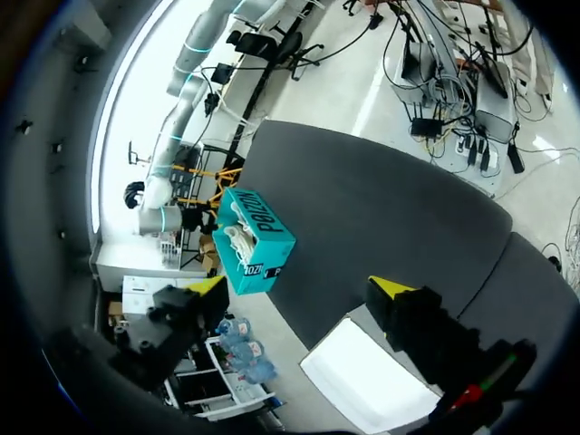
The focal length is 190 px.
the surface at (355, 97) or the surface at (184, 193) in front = The surface at (355, 97)
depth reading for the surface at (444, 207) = 0.33 metres
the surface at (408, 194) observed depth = 0.40 metres
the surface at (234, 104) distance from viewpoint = 2.78 metres
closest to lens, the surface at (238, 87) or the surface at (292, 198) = The surface at (292, 198)
